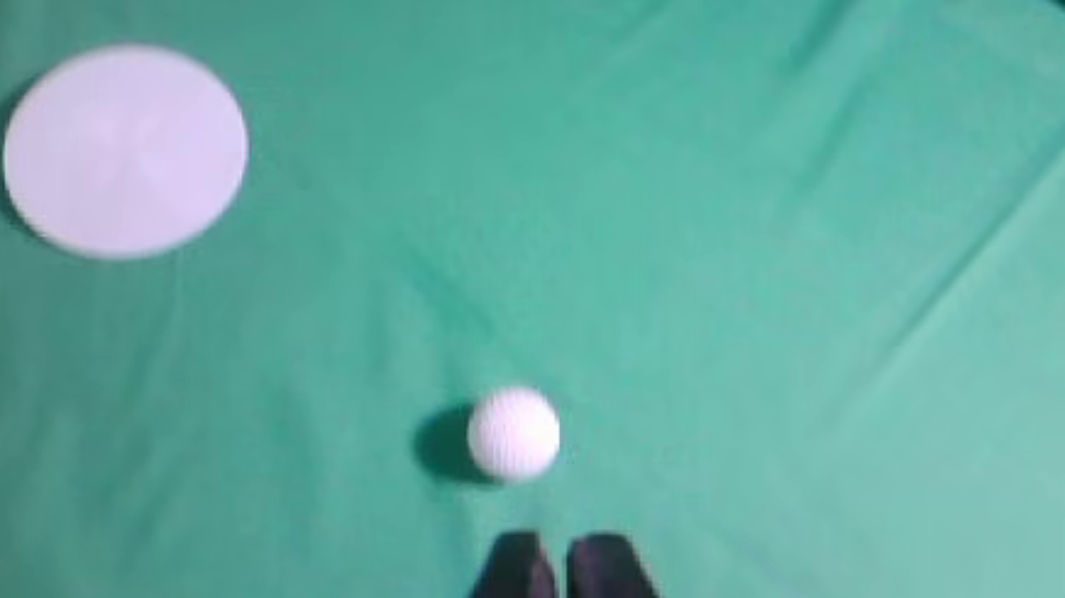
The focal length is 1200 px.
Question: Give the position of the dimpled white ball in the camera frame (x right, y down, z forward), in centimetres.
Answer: [-2.0, 7.1, 51.9]

